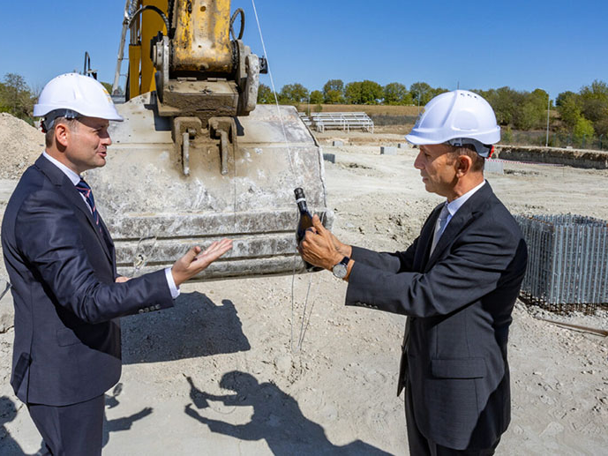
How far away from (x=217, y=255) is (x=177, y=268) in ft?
0.51

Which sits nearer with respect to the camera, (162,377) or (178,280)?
(178,280)

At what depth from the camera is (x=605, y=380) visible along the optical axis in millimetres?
4921

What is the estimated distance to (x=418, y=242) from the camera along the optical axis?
2595mm

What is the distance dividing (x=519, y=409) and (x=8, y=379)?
4.16 m

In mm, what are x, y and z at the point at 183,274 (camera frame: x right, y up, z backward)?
(-443, -172, -2028)

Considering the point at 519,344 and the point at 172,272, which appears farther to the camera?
the point at 519,344

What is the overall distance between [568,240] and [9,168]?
16.6 metres

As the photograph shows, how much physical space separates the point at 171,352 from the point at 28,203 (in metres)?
3.32

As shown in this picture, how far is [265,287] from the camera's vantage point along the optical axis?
6.60m

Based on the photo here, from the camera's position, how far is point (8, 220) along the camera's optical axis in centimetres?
206

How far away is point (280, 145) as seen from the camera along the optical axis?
13.7ft

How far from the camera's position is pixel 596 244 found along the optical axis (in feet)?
21.4

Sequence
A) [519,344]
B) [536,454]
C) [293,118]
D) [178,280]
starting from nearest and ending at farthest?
[178,280], [536,454], [293,118], [519,344]

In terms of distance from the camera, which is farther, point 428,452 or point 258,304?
point 258,304

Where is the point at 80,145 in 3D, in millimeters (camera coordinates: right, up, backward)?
(-889, 330, -2201)

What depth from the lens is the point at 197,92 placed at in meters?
4.09

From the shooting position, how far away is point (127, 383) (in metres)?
4.57

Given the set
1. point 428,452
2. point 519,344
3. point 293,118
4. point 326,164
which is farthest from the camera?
point 326,164

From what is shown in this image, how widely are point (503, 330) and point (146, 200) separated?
2496 mm

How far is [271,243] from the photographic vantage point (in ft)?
12.4

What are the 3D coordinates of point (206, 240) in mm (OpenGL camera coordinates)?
(-659, -84, -3752)

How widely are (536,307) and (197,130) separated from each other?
4.74m
